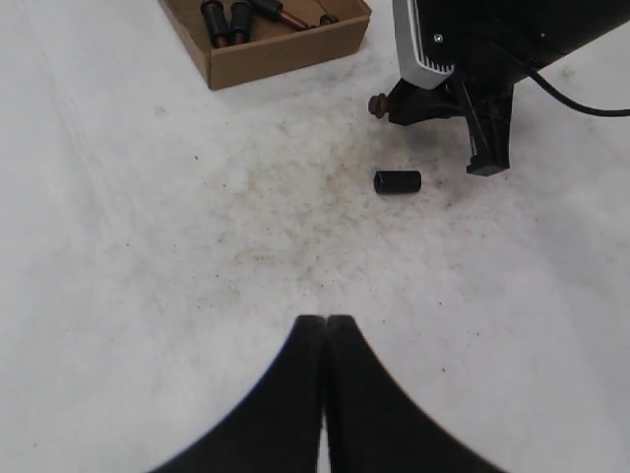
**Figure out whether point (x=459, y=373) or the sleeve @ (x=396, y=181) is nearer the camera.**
Point (x=459, y=373).

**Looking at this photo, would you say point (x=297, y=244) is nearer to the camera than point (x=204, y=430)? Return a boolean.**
False

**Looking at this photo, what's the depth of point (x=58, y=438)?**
26.4 cm.

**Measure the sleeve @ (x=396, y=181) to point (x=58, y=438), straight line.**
27.2 cm.

